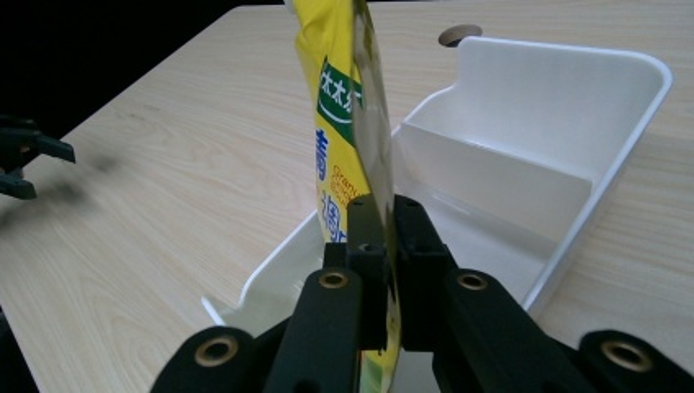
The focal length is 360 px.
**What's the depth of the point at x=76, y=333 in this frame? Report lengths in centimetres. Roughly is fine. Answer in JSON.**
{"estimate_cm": 31}

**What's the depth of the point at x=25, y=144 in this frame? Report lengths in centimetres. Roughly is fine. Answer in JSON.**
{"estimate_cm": 42}

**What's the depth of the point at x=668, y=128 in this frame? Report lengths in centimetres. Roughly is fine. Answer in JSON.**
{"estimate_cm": 25}

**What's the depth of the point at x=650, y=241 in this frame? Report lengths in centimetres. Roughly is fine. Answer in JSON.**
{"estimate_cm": 21}

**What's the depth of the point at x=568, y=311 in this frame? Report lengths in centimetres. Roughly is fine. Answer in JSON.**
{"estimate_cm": 20}

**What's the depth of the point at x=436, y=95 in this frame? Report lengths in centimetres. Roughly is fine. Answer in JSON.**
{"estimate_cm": 27}

